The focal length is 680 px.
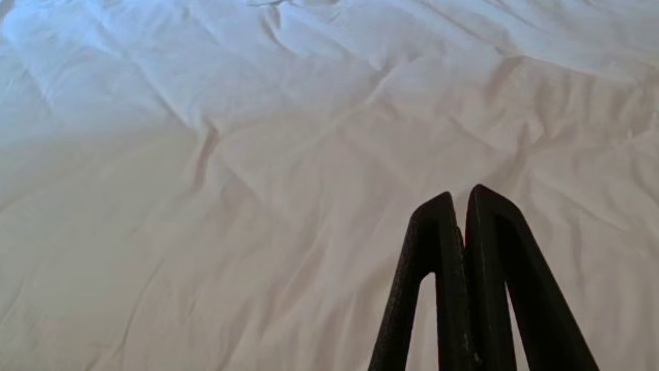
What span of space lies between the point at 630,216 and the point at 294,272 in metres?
0.286

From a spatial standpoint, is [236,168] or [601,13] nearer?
[236,168]

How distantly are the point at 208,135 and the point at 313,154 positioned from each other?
0.114 m

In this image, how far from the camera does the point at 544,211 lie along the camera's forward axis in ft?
1.832

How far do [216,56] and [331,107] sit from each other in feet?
0.599

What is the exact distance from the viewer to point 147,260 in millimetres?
564

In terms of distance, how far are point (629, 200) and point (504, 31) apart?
327 millimetres

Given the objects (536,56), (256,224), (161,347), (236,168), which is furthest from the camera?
(536,56)

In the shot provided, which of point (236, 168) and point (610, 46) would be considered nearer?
point (236, 168)

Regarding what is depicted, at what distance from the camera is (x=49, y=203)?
63.0 centimetres

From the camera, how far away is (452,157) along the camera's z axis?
630mm

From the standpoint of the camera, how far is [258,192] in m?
0.615

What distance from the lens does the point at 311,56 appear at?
2.641ft

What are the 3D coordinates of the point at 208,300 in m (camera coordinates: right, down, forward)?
(-0.093, 0.090, 0.529)

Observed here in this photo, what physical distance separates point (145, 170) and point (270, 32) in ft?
0.945

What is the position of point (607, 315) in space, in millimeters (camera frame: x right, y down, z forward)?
(206, 96, 470)

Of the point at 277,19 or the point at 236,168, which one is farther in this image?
the point at 277,19

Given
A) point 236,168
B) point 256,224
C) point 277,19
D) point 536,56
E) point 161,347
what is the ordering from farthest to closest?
point 277,19 → point 536,56 → point 236,168 → point 256,224 → point 161,347

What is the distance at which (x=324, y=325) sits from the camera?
49.8 centimetres

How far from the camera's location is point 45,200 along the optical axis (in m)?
0.635

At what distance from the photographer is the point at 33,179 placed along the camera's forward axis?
0.660 m

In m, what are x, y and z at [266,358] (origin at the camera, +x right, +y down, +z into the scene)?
(-0.045, 0.127, 0.489)

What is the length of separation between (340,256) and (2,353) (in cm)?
26.9
